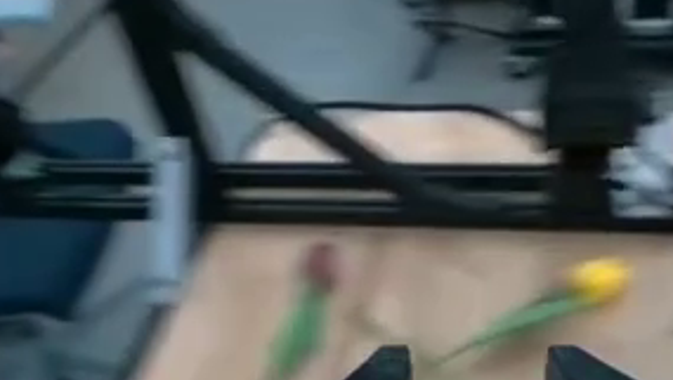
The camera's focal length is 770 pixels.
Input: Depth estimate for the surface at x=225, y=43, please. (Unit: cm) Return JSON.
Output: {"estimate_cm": 64.9}
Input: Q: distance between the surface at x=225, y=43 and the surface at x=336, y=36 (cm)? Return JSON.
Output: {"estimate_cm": 213.2}
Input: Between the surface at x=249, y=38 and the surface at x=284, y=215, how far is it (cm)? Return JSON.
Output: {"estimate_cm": 218.6}
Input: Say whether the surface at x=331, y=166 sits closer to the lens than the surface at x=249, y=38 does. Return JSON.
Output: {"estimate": true}
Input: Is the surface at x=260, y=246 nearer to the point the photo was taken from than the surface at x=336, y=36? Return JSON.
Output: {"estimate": true}
